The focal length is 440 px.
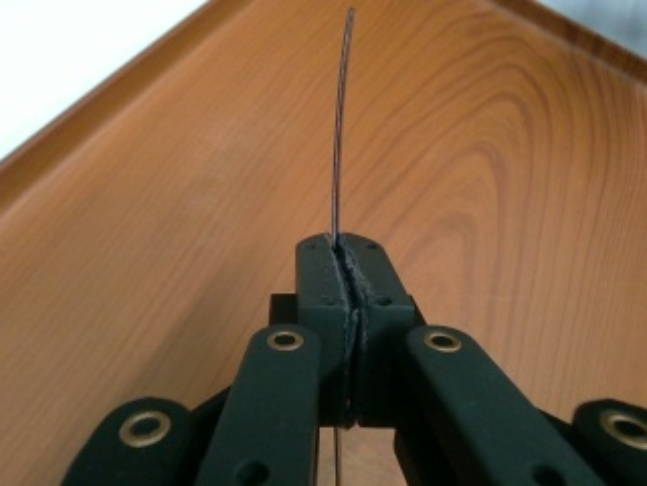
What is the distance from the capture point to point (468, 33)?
250 mm

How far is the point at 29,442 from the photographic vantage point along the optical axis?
4.23 inches

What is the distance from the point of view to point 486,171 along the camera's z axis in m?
0.200

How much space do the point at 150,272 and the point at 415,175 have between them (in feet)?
0.371

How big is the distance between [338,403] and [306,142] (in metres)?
0.123

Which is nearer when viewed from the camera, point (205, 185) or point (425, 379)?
point (425, 379)

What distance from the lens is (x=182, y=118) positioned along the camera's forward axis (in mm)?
170

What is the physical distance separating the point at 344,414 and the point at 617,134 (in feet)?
0.777

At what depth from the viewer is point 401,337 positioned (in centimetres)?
7.7

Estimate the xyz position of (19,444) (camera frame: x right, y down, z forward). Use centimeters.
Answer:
(-7.8, 5.2, 10.7)

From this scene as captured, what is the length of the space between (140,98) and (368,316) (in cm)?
14.0

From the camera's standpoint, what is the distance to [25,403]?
0.365 feet

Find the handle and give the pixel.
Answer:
(338, 122)

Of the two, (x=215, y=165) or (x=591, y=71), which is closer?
(x=215, y=165)

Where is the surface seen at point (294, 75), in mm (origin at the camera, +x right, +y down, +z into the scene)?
(-14, -76, 198)

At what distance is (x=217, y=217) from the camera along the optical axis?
153 millimetres

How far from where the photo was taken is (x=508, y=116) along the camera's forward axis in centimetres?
22.3

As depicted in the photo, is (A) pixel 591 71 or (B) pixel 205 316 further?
(A) pixel 591 71
